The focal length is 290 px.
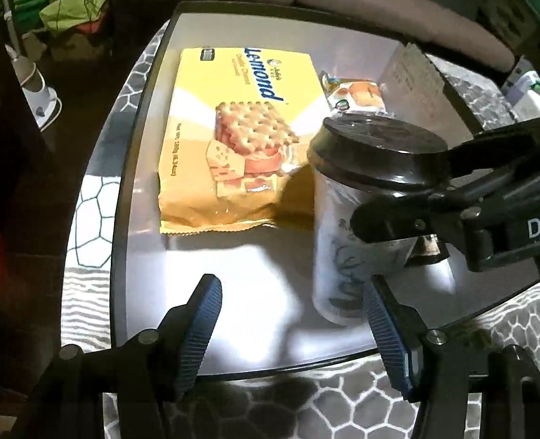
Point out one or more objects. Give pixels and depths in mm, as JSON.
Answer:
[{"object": "grey rug", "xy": [341, 428], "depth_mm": 180}]

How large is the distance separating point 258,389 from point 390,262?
0.442 feet

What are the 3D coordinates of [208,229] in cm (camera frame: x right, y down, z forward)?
(-4.4, 0.7, 20.4)

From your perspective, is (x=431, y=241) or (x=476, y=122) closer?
(x=476, y=122)

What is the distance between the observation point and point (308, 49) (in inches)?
12.13

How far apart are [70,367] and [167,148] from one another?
172 mm

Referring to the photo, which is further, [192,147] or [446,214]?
[192,147]

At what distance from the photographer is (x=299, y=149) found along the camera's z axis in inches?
8.61

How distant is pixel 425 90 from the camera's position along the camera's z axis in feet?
0.900

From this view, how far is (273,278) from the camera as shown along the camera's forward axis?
0.772 feet

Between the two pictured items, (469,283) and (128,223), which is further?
(469,283)

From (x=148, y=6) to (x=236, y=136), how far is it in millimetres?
991

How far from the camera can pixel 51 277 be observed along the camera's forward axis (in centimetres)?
55.5

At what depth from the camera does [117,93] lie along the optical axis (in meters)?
0.877

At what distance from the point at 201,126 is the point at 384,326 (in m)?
0.191

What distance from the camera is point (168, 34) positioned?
21.3 centimetres

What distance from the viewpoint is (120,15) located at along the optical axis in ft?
2.600

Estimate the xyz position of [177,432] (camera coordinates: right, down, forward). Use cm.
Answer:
(-7.1, 15.6, 16.2)
